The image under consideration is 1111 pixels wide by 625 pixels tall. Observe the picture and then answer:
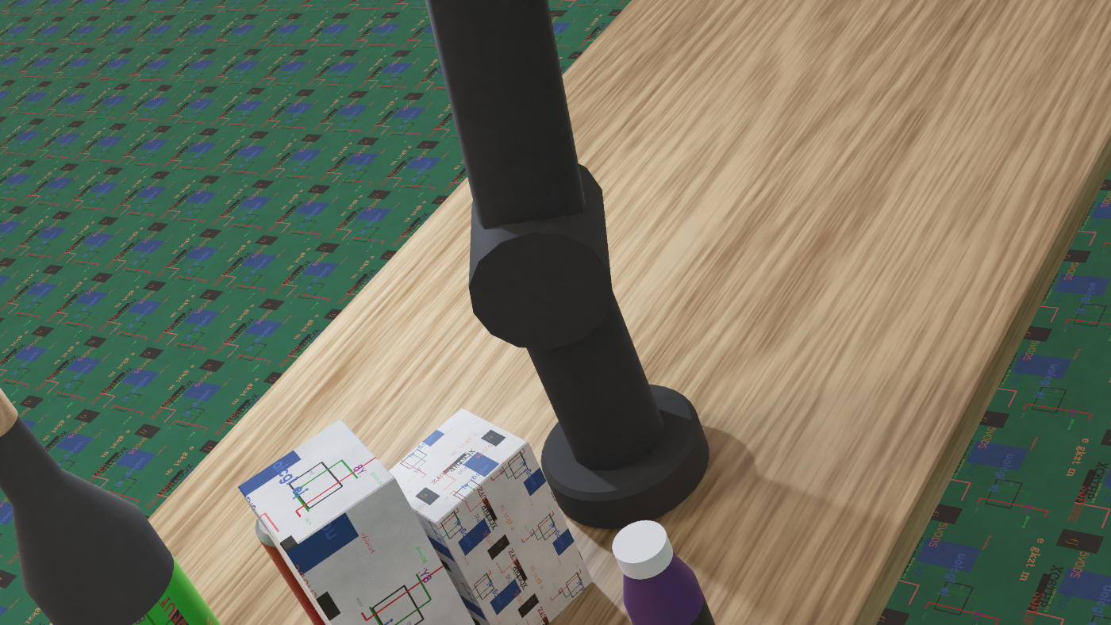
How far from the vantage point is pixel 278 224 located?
2821 mm

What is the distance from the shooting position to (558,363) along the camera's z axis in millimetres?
926

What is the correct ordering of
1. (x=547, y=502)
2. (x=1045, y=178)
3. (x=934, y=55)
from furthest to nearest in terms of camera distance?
(x=934, y=55)
(x=1045, y=178)
(x=547, y=502)

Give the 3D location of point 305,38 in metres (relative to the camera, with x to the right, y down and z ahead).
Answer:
(-0.593, -0.651, 3.500)

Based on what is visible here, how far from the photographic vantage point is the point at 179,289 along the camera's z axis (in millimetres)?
2748

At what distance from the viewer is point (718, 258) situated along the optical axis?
1186 millimetres

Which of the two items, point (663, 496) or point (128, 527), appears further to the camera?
point (663, 496)

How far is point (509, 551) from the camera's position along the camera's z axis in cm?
89.6

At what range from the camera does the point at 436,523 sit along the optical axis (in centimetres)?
85.1

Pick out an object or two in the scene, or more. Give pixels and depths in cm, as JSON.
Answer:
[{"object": "box", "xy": [493, 522], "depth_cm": 88.1}]

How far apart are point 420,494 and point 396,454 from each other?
252 mm

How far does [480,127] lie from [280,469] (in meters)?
0.221

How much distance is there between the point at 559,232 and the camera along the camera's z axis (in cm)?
85.1

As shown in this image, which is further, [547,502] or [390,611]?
[547,502]

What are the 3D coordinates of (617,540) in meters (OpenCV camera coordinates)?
(0.033, 0.122, 0.790)

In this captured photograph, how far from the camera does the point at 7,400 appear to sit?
0.783 meters

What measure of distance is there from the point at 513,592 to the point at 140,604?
0.727 ft

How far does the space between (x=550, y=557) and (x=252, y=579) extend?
262 millimetres
